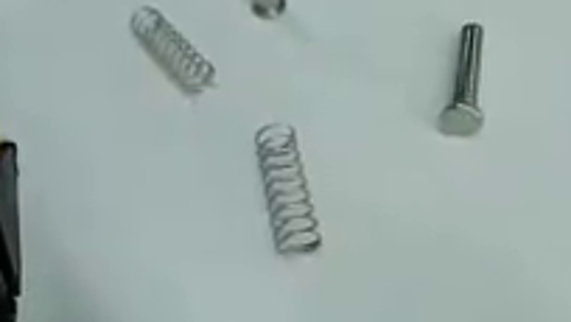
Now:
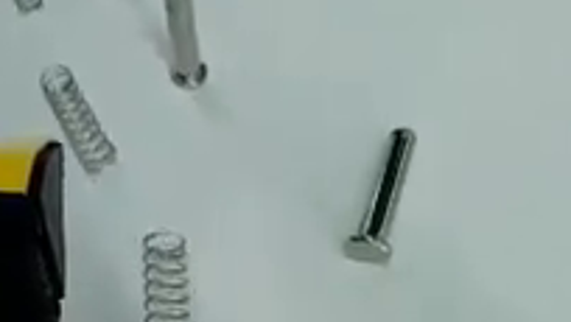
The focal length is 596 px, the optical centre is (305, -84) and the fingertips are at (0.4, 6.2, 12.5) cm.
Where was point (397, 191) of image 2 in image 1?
[476, 71]
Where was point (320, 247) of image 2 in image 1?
[414, 125]
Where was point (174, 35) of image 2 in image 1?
out of view
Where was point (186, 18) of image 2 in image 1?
out of view
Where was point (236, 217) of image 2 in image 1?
[335, 110]
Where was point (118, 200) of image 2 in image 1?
[219, 113]
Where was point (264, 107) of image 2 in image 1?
[342, 25]
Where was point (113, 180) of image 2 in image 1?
[209, 99]
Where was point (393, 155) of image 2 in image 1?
[467, 45]
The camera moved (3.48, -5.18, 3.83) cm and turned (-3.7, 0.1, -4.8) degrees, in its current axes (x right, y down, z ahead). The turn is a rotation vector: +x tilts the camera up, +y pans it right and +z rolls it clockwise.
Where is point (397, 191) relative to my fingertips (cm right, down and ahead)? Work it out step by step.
In image 1: (476, 71)
Lens distortion: too large to triangulate
Depth ~ 22.7 cm
Right of the camera ~ 3.8 cm
Down from the camera ~ 11.5 cm
Offset = (right, down, depth) - fingertips = (3.8, 11.5, 22.7) - (0.4, 6.2, 12.5) = (3.4, 5.3, 10.2) cm
Between the fingers? no
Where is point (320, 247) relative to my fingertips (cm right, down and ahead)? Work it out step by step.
In image 1: (414, 125)
Lens distortion: too large to triangulate
Depth ~ 20.5 cm
Right of the camera ~ 0.6 cm
Down from the camera ~ 12.8 cm
Offset = (right, down, depth) - fingertips = (0.6, 12.8, 20.5) - (0.4, 6.2, 12.5) = (0.2, 6.6, 8.0) cm
Between the fingers? no
